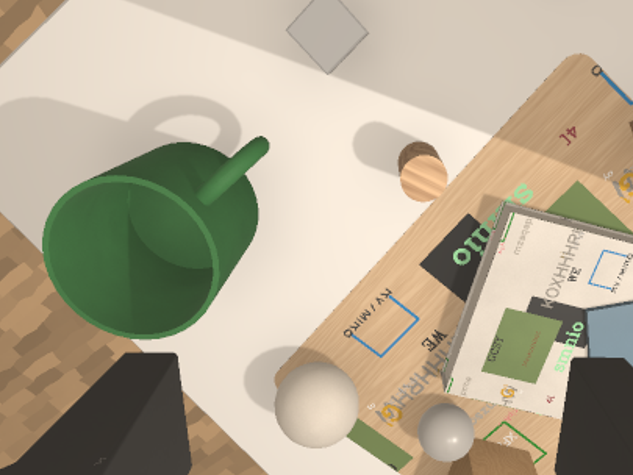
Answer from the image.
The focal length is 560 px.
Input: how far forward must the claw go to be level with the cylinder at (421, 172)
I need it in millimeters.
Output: 218 millimeters
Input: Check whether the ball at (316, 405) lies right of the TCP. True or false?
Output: False
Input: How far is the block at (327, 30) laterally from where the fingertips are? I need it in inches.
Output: Left by 1.0 inches
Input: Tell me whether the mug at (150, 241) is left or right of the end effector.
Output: Left
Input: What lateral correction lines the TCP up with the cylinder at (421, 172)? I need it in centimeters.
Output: Right by 2.4 centimeters
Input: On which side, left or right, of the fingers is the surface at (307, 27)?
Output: Left
